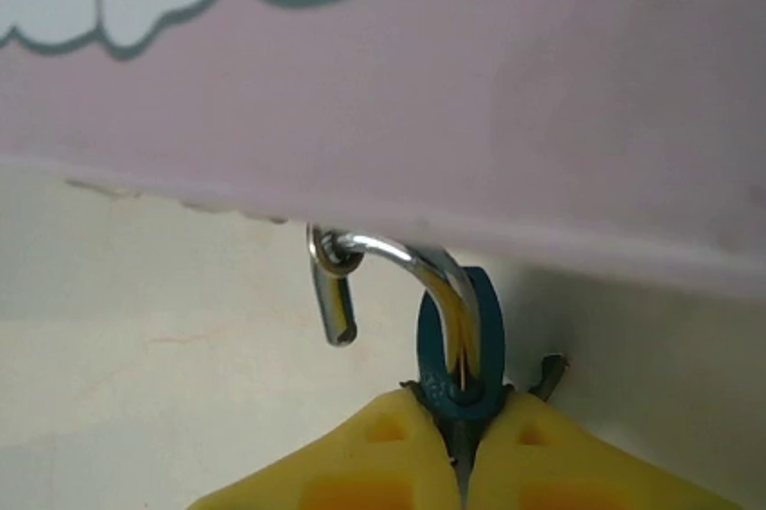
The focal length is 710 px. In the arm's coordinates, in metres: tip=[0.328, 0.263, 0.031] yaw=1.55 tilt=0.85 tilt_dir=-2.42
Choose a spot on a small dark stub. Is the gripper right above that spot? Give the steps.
Small dark stub: at (550, 375)
Spot straight below the gripper: (534, 418)
Gap right in the image ≈ 0.003 m
Gap up in the image ≈ 0.007 m
Image right, in the arm's axes = (cos(yaw), sin(yaw)) = (cos(1.55), sin(1.55)) = (0.021, 1.000)
Image up, in the arm's axes = (-sin(yaw), cos(yaw)) = (-1.000, 0.021)
Move = gap right × image right + gap up × image up = 0.003 × (0.021, 1.000) + 0.007 × (-1.000, 0.021) = (-0.007, 0.003) m
New position = tip + move = (0.328, 0.263) + (-0.007, 0.003) = (0.321, 0.266) m
Length of the move = √((-0.007)² + 0.003²) = 0.008 m
Lined up (within 0.02 m)? 0.008 < 0.02, so yes
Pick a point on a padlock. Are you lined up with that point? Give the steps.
Padlock: at (458, 357)
Spot straight below the gripper: (534, 418)
Gap right in the image ≈ 0.005 m (as if seen from straight overhead; perspective puts the point's pixel left of the landing spot)
Gap up in the image ≈ 0.012 m
Image right, in the arm's axes = (cos(yaw), sin(yaw)) = (cos(1.55), sin(1.55)) = (0.021, 1.000)
Image up, in the arm's axes = (-sin(yaw), cos(yaw)) = (-1.000, 0.021)
Move = gap right × image right + gap up × image up = 0.005 × (0.021, 1.000) + 0.012 × (-1.000, 0.021) = (-0.012, 0.005) m
New position = tip + move = (0.328, 0.263) + (-0.012, 0.005) = (0.316, 0.268) m
Length of the move = √((-0.012)² + 0.005²) = 0.013 m
Lined up (within 0.02 m)? 0.013 < 0.02, so yes
